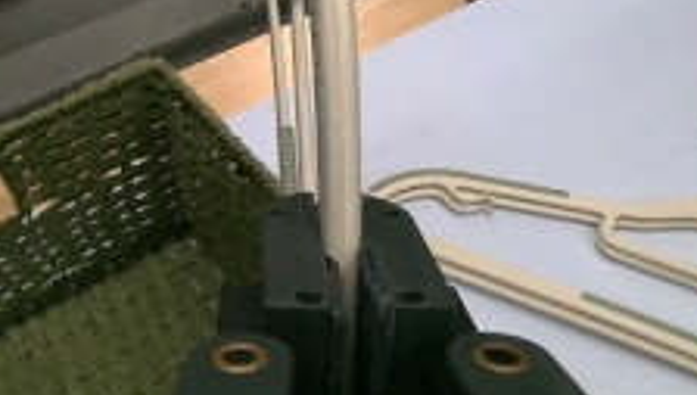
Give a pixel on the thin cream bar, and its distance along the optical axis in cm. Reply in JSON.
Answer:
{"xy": [337, 119], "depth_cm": 9.0}

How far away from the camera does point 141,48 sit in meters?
1.542

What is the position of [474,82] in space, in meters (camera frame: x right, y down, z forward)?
(0.090, -0.084, 0.514)

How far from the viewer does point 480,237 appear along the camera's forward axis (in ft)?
1.353

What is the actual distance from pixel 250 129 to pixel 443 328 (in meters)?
0.399

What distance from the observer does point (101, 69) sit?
4.842ft

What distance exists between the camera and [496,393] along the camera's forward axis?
6.8 cm

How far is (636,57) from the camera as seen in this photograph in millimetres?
546

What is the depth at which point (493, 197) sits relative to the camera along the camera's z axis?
430 millimetres

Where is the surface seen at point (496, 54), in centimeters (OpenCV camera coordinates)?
(11.1, -11.0, 54.0)

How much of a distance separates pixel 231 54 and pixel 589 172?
290mm

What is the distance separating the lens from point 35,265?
1.106 ft

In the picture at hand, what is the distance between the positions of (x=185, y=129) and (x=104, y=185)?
0.191 ft

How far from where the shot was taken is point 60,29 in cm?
158.1

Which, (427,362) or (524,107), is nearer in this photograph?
(427,362)

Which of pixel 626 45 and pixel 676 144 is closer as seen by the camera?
pixel 676 144

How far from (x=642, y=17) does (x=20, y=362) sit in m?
0.533

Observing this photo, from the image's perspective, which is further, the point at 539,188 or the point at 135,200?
the point at 539,188
